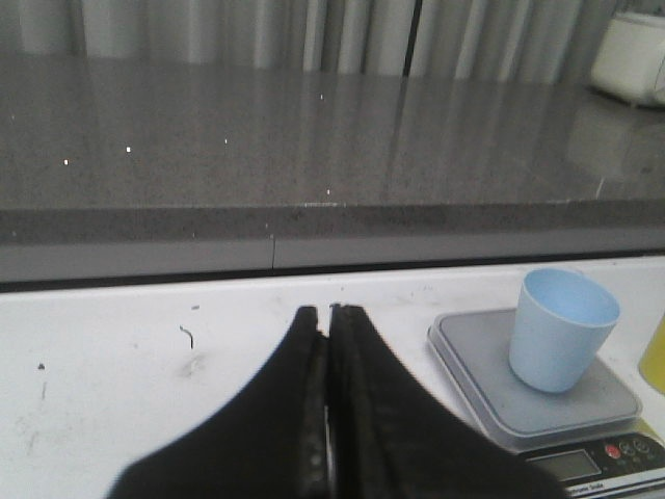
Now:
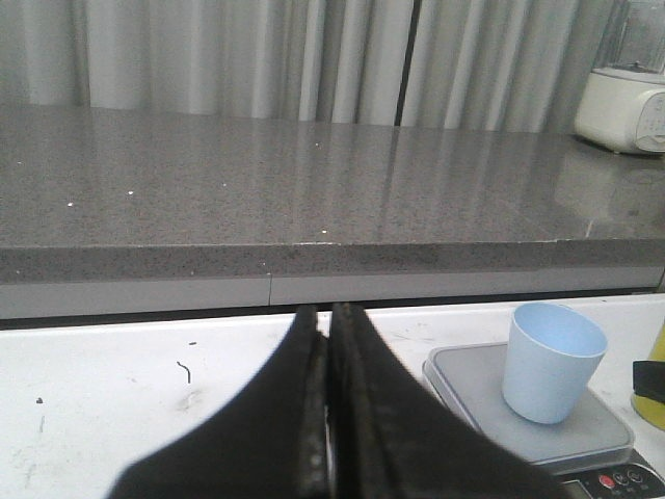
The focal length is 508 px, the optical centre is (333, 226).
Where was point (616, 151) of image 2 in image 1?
[633, 104]
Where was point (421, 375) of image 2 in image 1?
[426, 342]
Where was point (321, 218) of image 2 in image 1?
[326, 177]
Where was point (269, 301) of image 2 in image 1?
[272, 264]
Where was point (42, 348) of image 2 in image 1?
[42, 311]
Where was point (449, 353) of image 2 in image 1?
[455, 319]
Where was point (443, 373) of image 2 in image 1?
[448, 340]
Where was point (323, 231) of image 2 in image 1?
[328, 191]
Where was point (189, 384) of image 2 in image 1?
[192, 349]
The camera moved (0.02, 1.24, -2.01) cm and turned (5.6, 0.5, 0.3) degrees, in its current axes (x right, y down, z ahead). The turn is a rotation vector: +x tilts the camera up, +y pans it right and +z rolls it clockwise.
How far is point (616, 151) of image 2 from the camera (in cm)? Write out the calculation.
Match in image 1: (633, 104)
Lens distortion: small
With the camera's turn undone = (633, 104) rotated by (-5.6, -0.5, -0.3) degrees = (621, 154)
Parallax in x = 621 - 616 = 5 px, too small to triangulate
Estimated depth ≈ 118.8 cm
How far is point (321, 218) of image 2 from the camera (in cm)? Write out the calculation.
Match in image 1: (326, 177)
Lens distortion: small
With the camera's turn undone = (326, 177) rotated by (-5.6, -0.5, -0.3) degrees = (321, 227)
Parallax in y = 227 - 218 = 9 px, too small to triangulate
Estimated depth ≈ 66.0 cm
